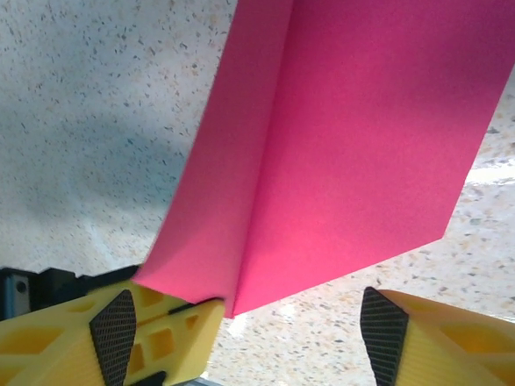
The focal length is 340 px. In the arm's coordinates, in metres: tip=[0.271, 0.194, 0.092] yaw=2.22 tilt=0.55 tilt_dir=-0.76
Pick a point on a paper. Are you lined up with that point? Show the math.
Paper: at (331, 180)
Where the gripper would land: (339, 177)
Offset right in the image ≈ -0.004 m
Offset up in the image ≈ -0.002 m
Image right, in the arm's axes = (cos(yaw), sin(yaw)) = (cos(2.22), sin(2.22)) = (-0.605, 0.797)
Image up, in the arm's axes = (-sin(yaw), cos(yaw)) = (-0.797, -0.605)
Move = offset right · image right + offset up · image up = -0.004 · (-0.605, 0.797) + (-0.002) · (-0.797, -0.605) = (0.004, -0.002) m
Goal = tip + move = (0.271, 0.194) + (0.004, -0.002) = (0.275, 0.192) m
Distance to move = √(0.004² + (-0.002)²) = 0.004 m
Lined up (within 0.02 m)? 0.004 < 0.02, so yes
